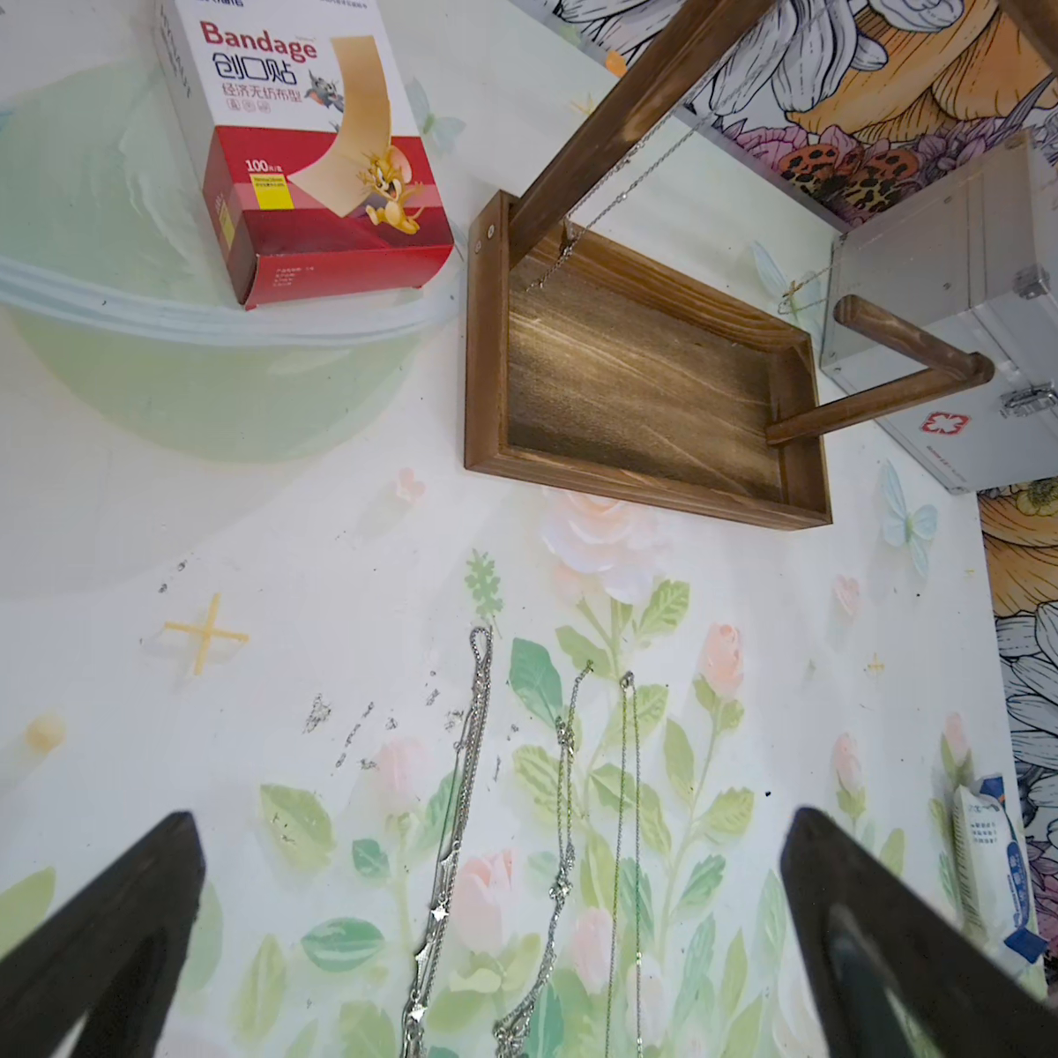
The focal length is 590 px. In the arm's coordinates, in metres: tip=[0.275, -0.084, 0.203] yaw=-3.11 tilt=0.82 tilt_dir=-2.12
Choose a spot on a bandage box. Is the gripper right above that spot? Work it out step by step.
Bandage box: pixel (298, 122)
Where the gripper would land: (273, 713)
Offset right in the picture ≈ -0.012 m (measured in the arm's xy plane; from this camera angle, the point appears right of the landing spot)
Offset up in the picture ≈ 0.251 m
Picture right, in the arm's axes = (cos(yaw), sin(yaw)) = (cos(-3.11), sin(-3.11)) = (-1.000, -0.032)
Picture up, in the arm's axes = (-sin(yaw), cos(yaw)) = (0.032, -1.000)
Move = offset right × picture right + offset up × picture up = -0.012 × (-1.000, -0.032) + 0.251 × (0.032, -1.000) = (0.020, -0.251) m
Target = tip + move = (0.275, -0.084) + (0.020, -0.251) = (0.295, -0.335) m
Length of the move = √(0.020² + (-0.251)²) = 0.252 m
Lined up (within 0.02 m)? 0.252 ≥ 0.02, so no
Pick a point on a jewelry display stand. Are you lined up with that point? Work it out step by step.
Jewelry display stand: pixel (638, 387)
Where the gripper would land: (273, 713)
Offset right in the picture ≈ 0.235 m
Offset up in the picture ≈ 0.193 m
Picture right, in the arm's axes = (cos(yaw), sin(yaw)) = (cos(-3.11), sin(-3.11)) = (-1.000, -0.032)
Picture up, in the arm's axes = (-sin(yaw), cos(yaw)) = (0.032, -1.000)
Move = offset right × picture right + offset up × picture up = 0.235 × (-1.000, -0.032) + 0.193 × (0.032, -1.000) = (-0.229, -0.201) m
Target = tip + move = (0.275, -0.084) + (-0.229, -0.201) = (0.046, -0.285) m
Length of the move = √((-0.229)² + (-0.201)²) = 0.305 m
Lined up (within 0.02 m)? 0.305 ≥ 0.02, so no
